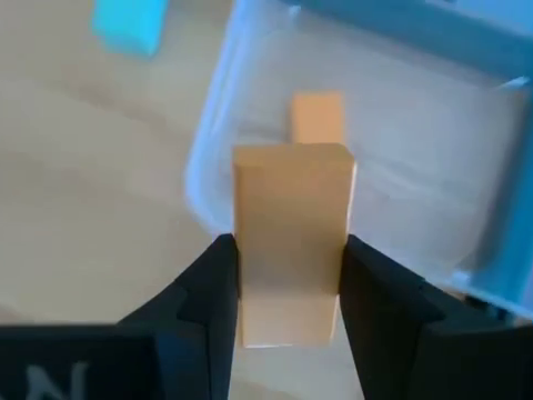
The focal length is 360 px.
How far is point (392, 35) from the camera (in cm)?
23.4
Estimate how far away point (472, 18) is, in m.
0.205
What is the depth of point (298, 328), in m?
0.107
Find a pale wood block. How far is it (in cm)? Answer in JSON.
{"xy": [293, 177], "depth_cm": 9.0}
